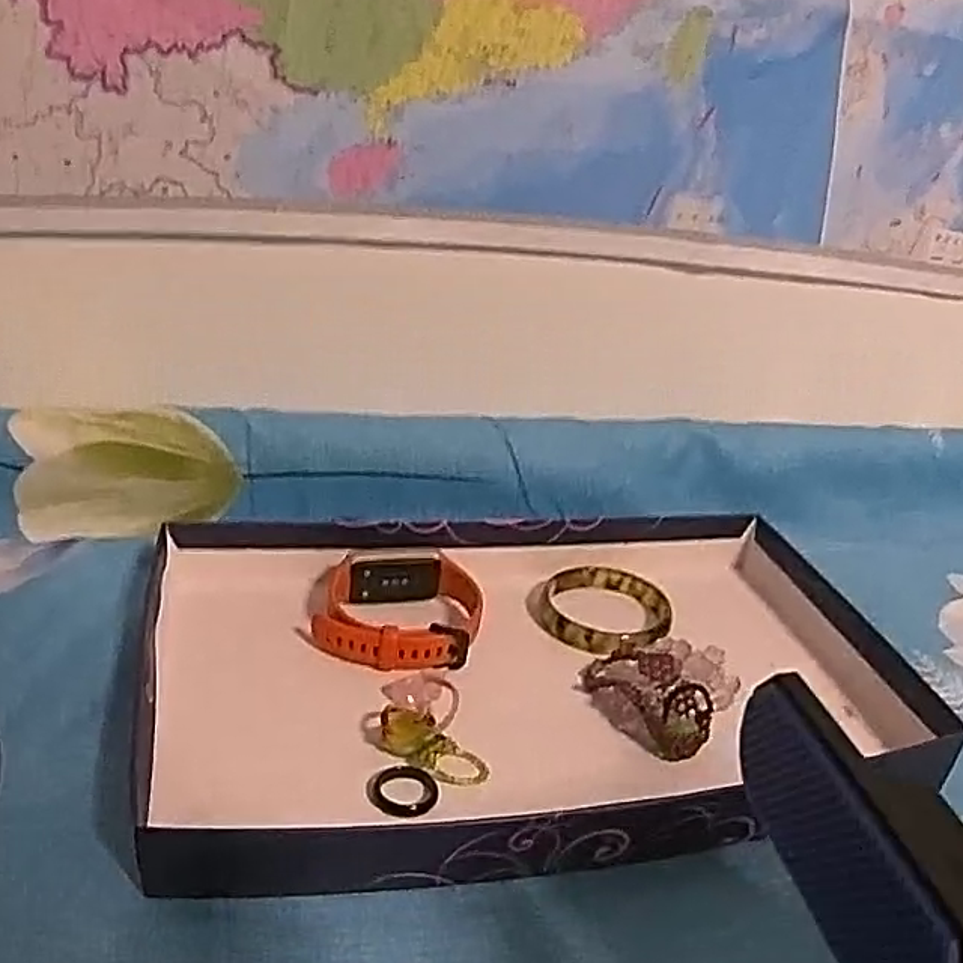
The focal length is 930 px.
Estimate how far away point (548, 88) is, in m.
0.452
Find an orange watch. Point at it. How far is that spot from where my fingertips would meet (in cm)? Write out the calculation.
Where the fingertips would meet: at (364, 668), depth ≈ 13.1 cm
Orange watch: at (361, 581), depth ≈ 39.8 cm
Ahead = object depth - fingertip depth = 39.8 - 13.1 = 26.7 cm
Right of the fingertips ≈ -0.2 cm
Down from the fingertips ≈ 3.2 cm
Straight-line distance = sqrt(ahead^2 + right^2 + down^2) = sqrt(26.7^2 + (-0.2)^2 + 3.2^2) = 26.9 cm
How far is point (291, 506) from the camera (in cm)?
48.9
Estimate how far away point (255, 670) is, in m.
0.354
